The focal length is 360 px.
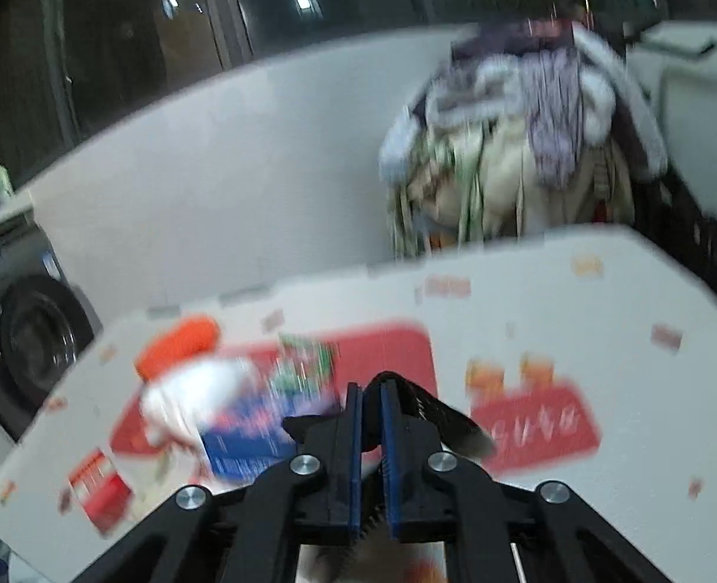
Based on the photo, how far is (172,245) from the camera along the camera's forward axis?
1.14 metres

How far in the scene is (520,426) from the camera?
0.24 metres

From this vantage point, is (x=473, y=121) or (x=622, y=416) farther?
(x=473, y=121)

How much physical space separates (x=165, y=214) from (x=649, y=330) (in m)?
1.28

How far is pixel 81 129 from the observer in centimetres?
102.5

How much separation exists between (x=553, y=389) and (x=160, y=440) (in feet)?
1.25

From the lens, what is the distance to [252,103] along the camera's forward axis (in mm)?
1006

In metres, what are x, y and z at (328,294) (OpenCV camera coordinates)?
(-0.042, 0.004, 0.517)

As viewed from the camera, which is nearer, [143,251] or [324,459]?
[324,459]

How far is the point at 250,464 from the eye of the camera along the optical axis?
0.704ft

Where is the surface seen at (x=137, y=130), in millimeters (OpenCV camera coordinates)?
(-732, -537, 951)

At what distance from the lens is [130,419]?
0.36 meters

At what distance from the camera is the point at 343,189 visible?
1172 mm

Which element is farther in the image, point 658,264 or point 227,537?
point 658,264

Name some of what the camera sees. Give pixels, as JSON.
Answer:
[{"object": "black glove", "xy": [430, 408]}]

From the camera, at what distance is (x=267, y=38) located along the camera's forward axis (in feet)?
3.47

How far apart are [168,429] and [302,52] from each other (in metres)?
1.12

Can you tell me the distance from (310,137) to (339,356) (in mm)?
914
